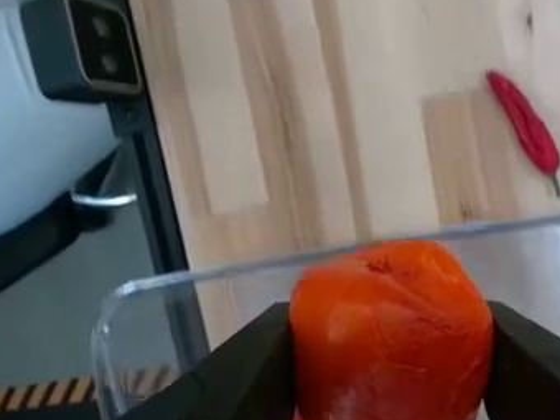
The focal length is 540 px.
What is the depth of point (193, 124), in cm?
28.8
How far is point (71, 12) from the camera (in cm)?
23.6
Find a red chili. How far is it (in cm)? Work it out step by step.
Position in the image: (532, 132)
Edges: (495, 71), (556, 173)
Size in pixels = √((556 − 495)² + (173 − 71)²) = 119 px
Real size ≈ 5.6 cm
Depth = focal length × real size / size in pixels = 540 × 5.6 / 119 = 25.4 cm
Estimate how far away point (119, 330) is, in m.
0.316
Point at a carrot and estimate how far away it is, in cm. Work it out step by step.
Position in the image: (389, 313)
Edges: (297, 386), (485, 386)
Size in pixels = 485 − 297 = 188 px
Real size ≈ 3.3 cm
Depth = focal length × real size / size in pixels = 540 × 3.3 / 188 = 9.5 cm
